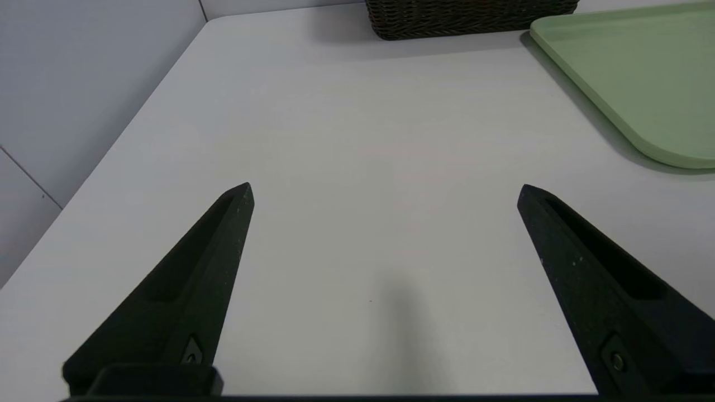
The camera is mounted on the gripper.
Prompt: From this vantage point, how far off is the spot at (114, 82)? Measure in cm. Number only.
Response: 37.0

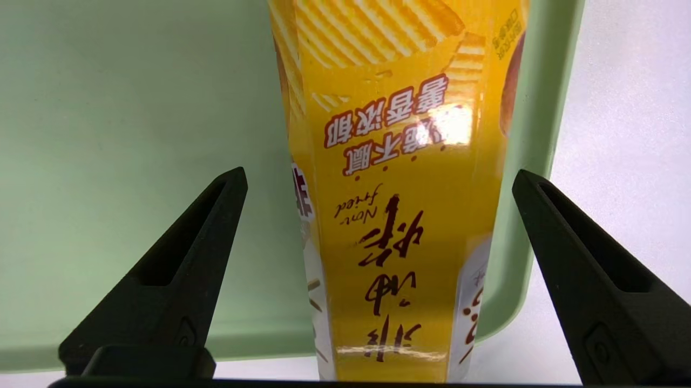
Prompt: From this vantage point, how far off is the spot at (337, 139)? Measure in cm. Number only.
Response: 8.6

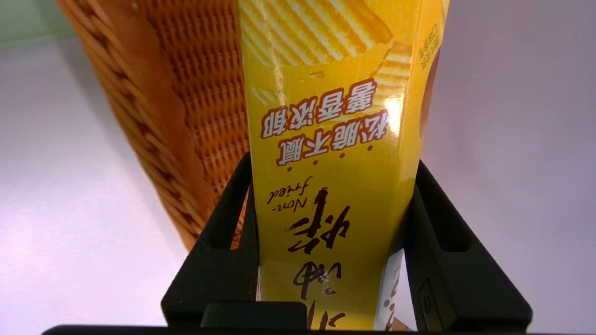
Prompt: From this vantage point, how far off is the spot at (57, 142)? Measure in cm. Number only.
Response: 19.2

